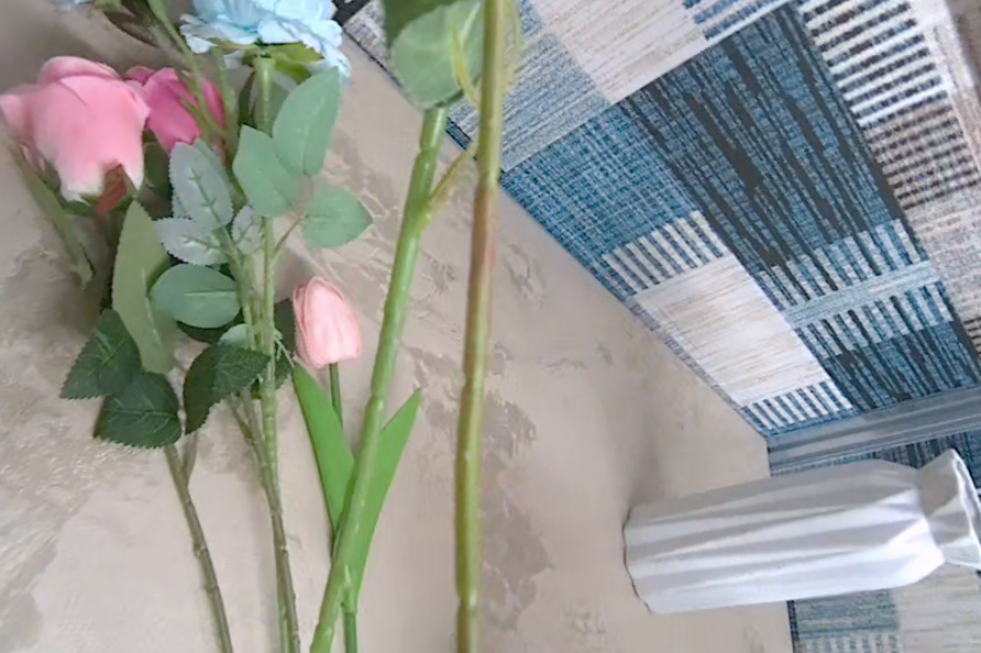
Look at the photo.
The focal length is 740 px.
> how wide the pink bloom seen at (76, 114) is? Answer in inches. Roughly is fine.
About 2 inches
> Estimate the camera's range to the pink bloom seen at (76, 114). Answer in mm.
About 296 millimeters
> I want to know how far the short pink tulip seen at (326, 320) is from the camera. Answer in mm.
About 381 millimeters
